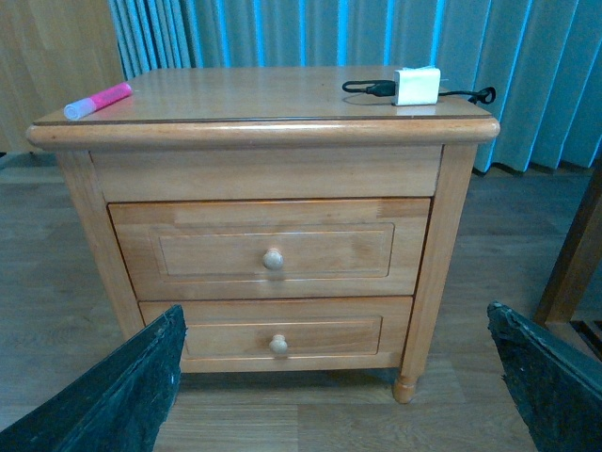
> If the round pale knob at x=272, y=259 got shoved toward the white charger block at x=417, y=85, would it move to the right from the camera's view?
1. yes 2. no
1
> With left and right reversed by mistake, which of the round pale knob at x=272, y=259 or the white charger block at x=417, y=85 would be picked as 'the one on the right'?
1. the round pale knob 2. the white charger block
1
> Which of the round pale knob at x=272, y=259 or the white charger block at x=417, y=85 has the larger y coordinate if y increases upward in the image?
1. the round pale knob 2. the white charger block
2
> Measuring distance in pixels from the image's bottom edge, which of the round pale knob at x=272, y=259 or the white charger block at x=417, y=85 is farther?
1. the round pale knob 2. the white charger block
2
